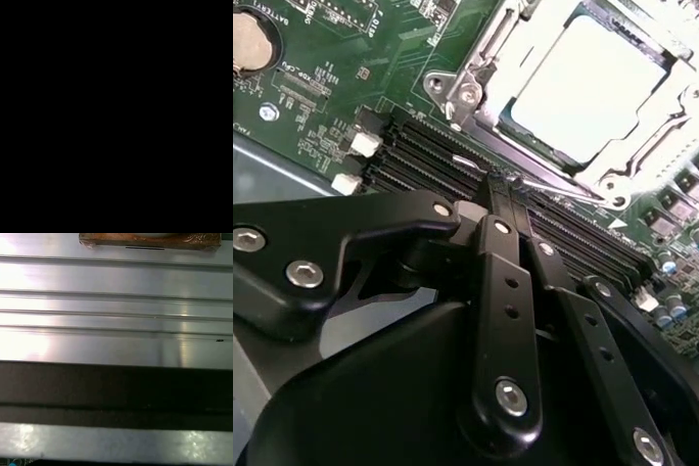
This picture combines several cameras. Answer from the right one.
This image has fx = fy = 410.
**Find the distance between the silvery cpu cover located at (479, 81) and the camera. In centimetres, please. Don't use digits.**
fifteen centimetres

**Which of the two, the surface at (667, 152) or the surface at (443, 368), is further from the camera?**
the surface at (667, 152)

**how about the green board located at (347, 45), is it farther than 30 centimetres from the camera**
no

**Estimate depth: the surface at (667, 355). In centimetres, please. Don't use digits.**
ten centimetres

**I want to know how far the surface at (639, 332) is from the camera. In centimetres, please. Don't use digits.**
ten centimetres

**Can you tell how far the surface at (621, 350) is from the camera, in centimetres? Don't use digits.**
ten centimetres

